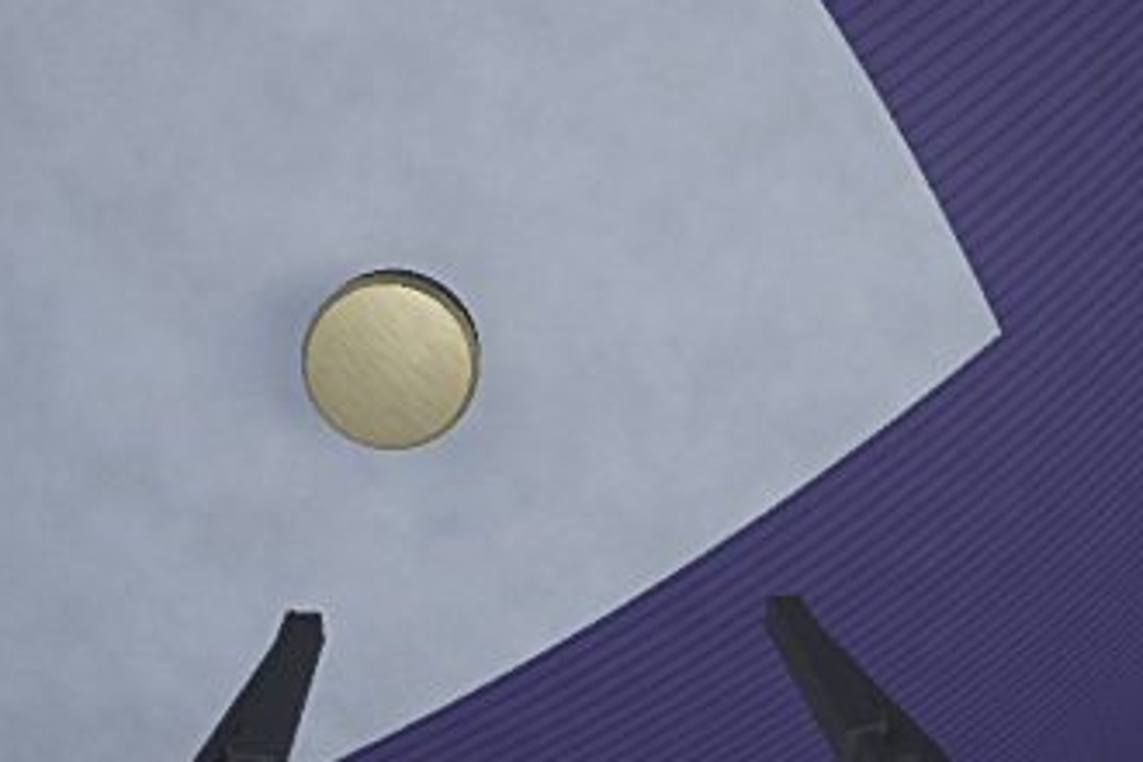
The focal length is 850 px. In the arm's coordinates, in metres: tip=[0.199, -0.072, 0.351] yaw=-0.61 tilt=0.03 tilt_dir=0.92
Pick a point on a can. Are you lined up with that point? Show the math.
Can: pixel (393, 358)
Going straight down, the gripper lands at: (506, 332)
Gap right in the picture ≈ -0.053 m
Gap up in the picture ≈ -0.005 m
Picture right, in the arm's axes = (cos(yaw), sin(yaw)) = (cos(-0.61), sin(-0.61)) = (0.820, -0.573)
Picture up, in the arm's axes = (-sin(yaw), cos(yaw)) = (0.573, 0.820)
Move = gap right × picture right + gap up × picture up = -0.053 × (0.820, -0.573) + (-0.005) × (0.573, 0.820) = (-0.046, 0.026) m
Goal = tip + move = (0.199, -0.072) + (-0.046, 0.026) = (0.153, -0.046) m
Length of the move = √((-0.046)² + 0.026²) = 0.053 m
Lined up (within 0.02 m)? 0.053 ≥ 0.02, so no
